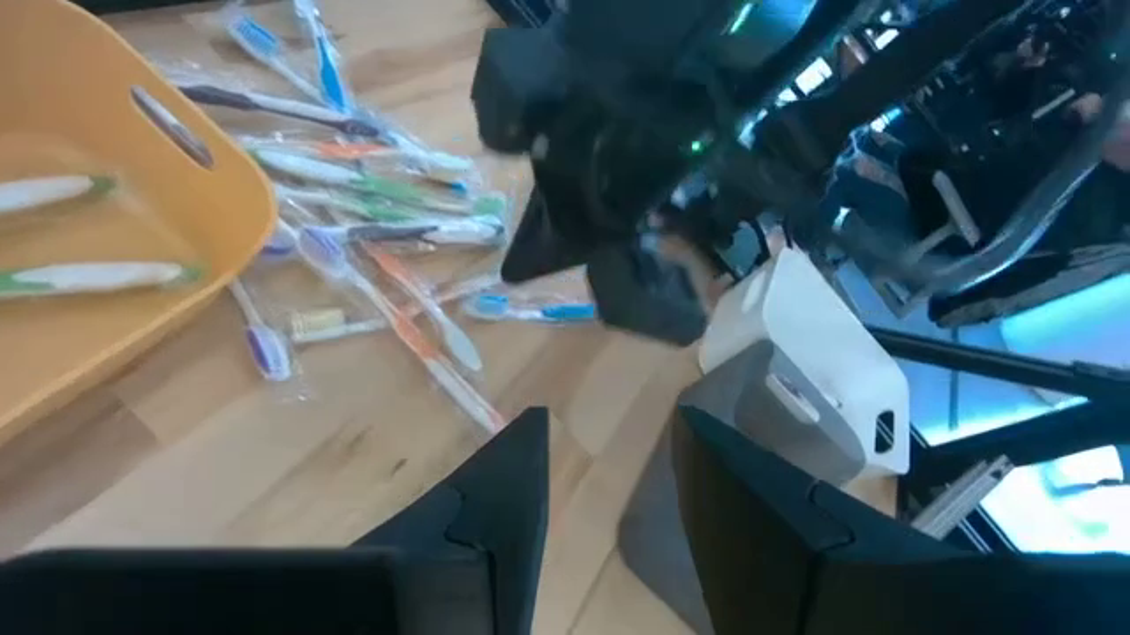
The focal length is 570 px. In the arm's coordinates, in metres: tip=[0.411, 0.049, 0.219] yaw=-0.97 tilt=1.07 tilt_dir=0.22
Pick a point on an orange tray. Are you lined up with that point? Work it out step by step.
Orange tray: pixel (186, 212)
Where the gripper would land if it went straight down: (314, 593)
Offset right in the image ≈ -0.110 m
Offset up in the image ≈ 0.155 m
Image right, in the arm's axes = (cos(yaw), sin(yaw)) = (cos(-0.97), sin(-0.97)) = (0.565, -0.825)
Image up, in the arm's axes = (-sin(yaw), cos(yaw)) = (0.825, 0.565)
Move = offset right · image right + offset up · image up = -0.110 · (0.565, -0.825) + 0.155 · (0.825, 0.565) = (0.066, 0.178) m
Goal = tip + move = (0.411, 0.049) + (0.066, 0.178) = (0.477, 0.227) m
Distance to move = √(0.066² + 0.178²) = 0.190 m
Lined up (within 0.02 m)? 0.190 ≥ 0.02, so no
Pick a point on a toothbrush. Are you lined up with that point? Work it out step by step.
Toothbrush: pixel (461, 346)
Where the gripper would land if it went straight down: (314, 593)
Offset right in the image ≈ 0.054 m
Offset up in the image ≈ 0.151 m
Image right, in the arm's axes = (cos(yaw), sin(yaw)) = (cos(-0.97), sin(-0.97)) = (0.565, -0.825)
Image up, in the arm's axes = (-sin(yaw), cos(yaw)) = (0.825, 0.565)
Move = offset right · image right + offset up · image up = 0.054 · (0.565, -0.825) + 0.151 · (0.825, 0.565) = (0.155, 0.041) m
Goal = tip + move = (0.411, 0.049) + (0.155, 0.041) = (0.566, 0.090) m
Distance to move = √(0.155² + 0.041²) = 0.160 m
Lined up (within 0.02 m)? 0.160 ≥ 0.02, so no
